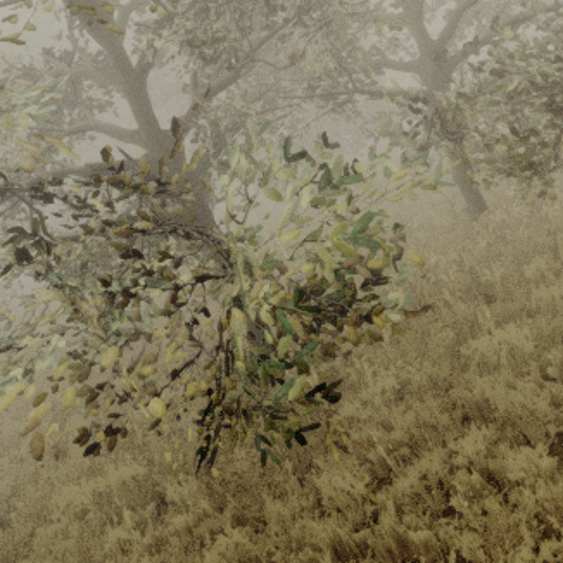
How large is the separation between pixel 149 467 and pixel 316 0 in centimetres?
763

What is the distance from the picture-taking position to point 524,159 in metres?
7.24

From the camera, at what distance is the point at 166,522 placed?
23.0 ft

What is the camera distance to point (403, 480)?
5.38m

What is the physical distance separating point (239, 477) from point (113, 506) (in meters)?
2.22

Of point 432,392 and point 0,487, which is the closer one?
point 432,392

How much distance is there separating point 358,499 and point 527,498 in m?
1.50

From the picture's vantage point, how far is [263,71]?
13.0m

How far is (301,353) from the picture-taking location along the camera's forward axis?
13.8 feet

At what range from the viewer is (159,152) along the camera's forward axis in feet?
30.1

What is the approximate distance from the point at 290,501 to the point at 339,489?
1.73 ft

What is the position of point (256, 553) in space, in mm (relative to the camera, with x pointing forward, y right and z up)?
(5565, -231, -2365)

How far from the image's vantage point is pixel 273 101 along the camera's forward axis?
13.3m

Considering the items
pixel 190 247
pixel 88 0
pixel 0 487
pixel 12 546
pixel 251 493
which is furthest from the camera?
pixel 0 487

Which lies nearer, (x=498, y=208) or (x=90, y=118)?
(x=90, y=118)

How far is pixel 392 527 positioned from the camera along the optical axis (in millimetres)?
5287

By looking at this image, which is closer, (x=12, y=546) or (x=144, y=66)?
(x=12, y=546)

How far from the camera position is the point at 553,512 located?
471 cm

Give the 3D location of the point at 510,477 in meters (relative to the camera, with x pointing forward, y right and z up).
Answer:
(5.11, 1.93, -1.58)

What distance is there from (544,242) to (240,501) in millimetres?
6139

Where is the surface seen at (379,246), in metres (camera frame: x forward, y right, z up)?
(3.36, 0.59, 0.24)

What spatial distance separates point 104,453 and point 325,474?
511 cm

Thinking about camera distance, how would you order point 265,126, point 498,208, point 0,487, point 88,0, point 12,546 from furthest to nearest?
point 498,208
point 0,487
point 88,0
point 12,546
point 265,126
